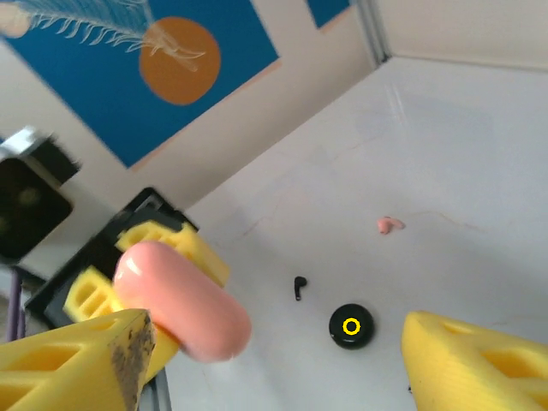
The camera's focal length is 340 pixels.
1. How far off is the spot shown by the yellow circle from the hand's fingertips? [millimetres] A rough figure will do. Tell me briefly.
285 millimeters, roughly.
